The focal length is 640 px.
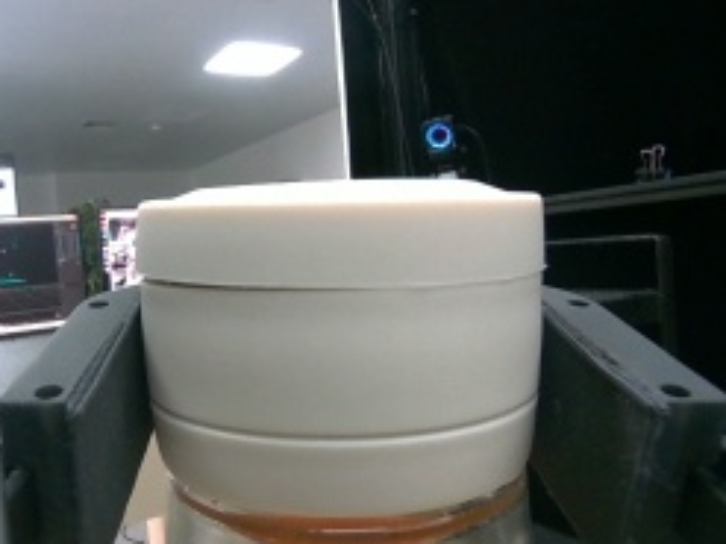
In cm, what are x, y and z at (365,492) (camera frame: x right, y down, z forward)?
(0.0, 2.6, 7.5)

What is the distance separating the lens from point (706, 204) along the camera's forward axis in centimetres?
98.3

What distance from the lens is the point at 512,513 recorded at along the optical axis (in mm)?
87

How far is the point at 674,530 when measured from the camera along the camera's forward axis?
0.077m

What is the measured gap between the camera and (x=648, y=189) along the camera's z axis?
1.028 m

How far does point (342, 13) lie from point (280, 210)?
128.3 cm

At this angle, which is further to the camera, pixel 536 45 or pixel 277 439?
pixel 536 45

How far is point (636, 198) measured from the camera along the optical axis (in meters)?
1.046

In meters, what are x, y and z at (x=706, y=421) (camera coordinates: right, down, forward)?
(0.037, 0.016, 0.074)

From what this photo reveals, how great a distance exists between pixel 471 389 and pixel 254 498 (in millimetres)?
29

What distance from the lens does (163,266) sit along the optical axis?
0.079 meters

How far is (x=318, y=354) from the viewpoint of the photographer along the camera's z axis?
2.85 inches

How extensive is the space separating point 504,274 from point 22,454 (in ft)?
0.195

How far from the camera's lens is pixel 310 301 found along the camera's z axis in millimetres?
72

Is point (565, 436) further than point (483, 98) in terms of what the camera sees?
No

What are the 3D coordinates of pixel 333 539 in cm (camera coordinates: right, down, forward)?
(-0.4, 3.2, 7.6)

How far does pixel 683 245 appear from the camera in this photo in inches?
40.06

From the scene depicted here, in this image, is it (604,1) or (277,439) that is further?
(604,1)

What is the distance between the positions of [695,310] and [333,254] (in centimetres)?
106.2

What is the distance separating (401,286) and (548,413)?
0.115 ft
